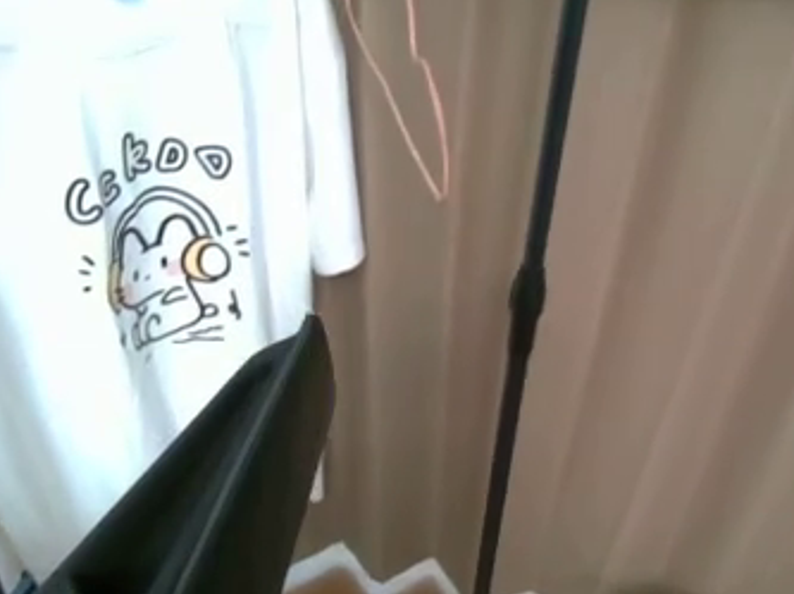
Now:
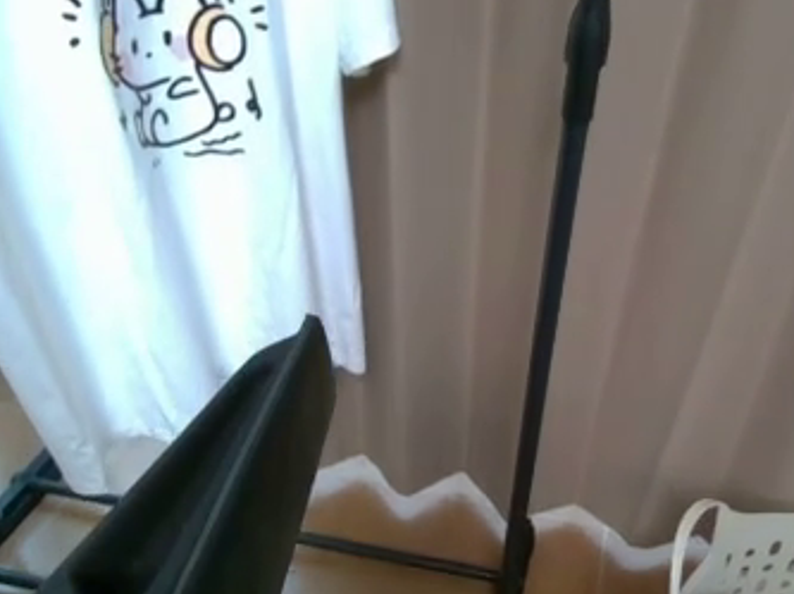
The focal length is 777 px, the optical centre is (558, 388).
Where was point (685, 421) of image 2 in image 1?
[626, 531]
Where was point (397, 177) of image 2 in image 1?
[366, 338]
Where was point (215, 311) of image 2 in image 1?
hidden
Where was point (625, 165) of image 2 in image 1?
[571, 328]
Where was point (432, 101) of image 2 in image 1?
[398, 275]
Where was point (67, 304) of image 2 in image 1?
[77, 484]
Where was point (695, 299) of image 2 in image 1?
[633, 437]
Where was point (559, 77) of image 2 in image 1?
[510, 264]
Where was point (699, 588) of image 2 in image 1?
out of view
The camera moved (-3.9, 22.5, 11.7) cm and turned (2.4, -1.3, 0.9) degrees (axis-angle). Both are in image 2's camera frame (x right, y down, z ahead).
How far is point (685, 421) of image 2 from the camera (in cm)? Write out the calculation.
Match in image 1: (626, 531)
Lens distortion: small
With the camera's turn undone = (626, 531) rotated by (-2.4, 1.3, -0.9) degrees = (647, 564)
Parallax in y = 564 - 421 = 143 px
Pixels from centre = 564 - 388 = 176 px
Depth = (focal length * move down - pixels from centre * move ahead) / parallax = (777 * 22.5 - 176 * 11.7) / 143 = (17482.5 - 2059.2) / 143 = 15423.3 / 143 = 107.9 cm
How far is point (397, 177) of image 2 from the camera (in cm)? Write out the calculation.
Match in image 1: (366, 338)
Lens distortion: small
With the camera's turn undone = (366, 338) rotated by (-2.4, 1.3, -0.9) degrees = (384, 374)
Parallax in y = 374 - 177 = 197 px
Pixels from centre = 374 - 388 = -14 px
Depth = (focal length * move down - pixels from centre * move ahead) / parallax = (777 * 22.5 - (-14) * 11.7) / 197 = (17482.5 - (-163.8)) / 197 = 17646.3 / 197 = 89.6 cm
